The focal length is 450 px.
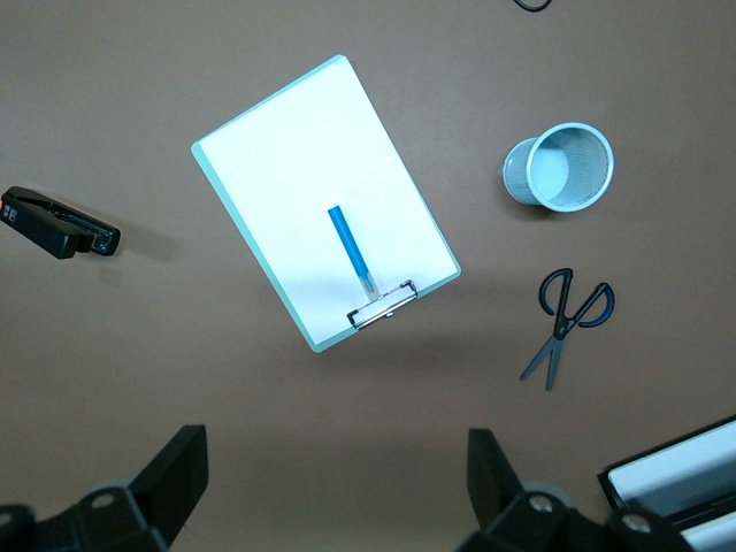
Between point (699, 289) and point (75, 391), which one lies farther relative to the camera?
point (75, 391)

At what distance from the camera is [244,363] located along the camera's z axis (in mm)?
598

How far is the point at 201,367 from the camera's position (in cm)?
60.0

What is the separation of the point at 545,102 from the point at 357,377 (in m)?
0.420

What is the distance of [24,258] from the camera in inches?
22.91

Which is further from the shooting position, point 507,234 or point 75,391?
point 75,391

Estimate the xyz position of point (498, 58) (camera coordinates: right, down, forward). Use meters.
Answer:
(0.153, -0.263, 0.529)

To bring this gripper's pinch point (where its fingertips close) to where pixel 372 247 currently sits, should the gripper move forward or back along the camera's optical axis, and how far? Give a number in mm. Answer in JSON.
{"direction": "forward", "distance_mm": 404}

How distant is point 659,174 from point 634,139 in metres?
0.054

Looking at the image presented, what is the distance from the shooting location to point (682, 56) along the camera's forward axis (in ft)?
1.718

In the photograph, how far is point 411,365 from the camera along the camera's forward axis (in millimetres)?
593

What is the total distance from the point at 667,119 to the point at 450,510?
0.584 metres

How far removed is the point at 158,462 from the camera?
0.124 m

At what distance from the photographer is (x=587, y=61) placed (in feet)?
1.730

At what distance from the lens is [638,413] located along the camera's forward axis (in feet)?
1.955

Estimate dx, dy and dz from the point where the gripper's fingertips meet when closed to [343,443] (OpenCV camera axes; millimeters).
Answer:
(-27, 169, 449)

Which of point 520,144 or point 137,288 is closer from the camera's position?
point 520,144

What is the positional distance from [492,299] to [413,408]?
0.182m

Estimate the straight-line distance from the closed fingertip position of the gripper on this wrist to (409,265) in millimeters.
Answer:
417

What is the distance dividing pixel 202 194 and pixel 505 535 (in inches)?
21.78

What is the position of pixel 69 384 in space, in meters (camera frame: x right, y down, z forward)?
(-0.416, 0.147, 0.609)

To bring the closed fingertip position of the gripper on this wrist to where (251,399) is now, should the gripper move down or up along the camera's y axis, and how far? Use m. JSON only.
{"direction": "down", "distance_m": 0.106}

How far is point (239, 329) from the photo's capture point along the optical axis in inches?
23.26

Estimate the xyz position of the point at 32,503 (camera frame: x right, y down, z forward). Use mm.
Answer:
(-488, 325, 638)

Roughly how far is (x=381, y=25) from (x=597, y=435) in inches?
23.59
